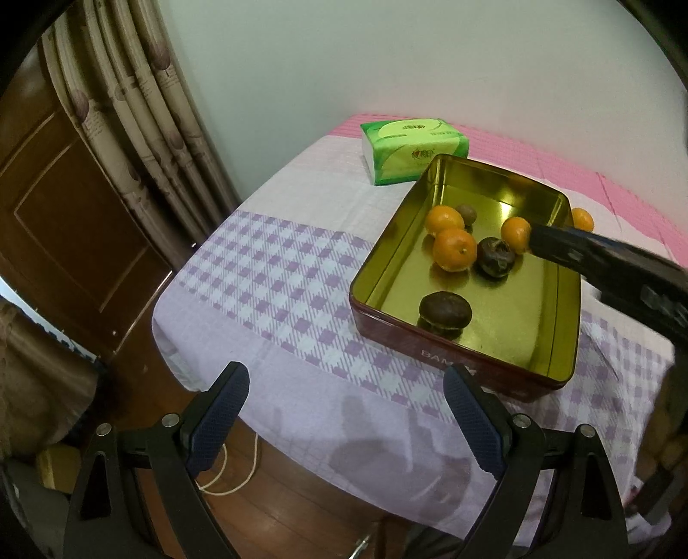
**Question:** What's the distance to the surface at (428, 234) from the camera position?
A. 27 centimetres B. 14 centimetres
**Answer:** A.

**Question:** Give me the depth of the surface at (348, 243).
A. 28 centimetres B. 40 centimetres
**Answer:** A.

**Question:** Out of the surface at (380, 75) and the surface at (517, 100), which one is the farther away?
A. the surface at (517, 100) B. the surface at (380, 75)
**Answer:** B.

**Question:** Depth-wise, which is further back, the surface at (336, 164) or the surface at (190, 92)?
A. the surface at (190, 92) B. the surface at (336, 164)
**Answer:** A.

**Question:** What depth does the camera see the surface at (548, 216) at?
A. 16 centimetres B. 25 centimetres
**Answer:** B.

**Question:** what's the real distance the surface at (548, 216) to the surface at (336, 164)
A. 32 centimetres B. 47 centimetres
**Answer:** A.

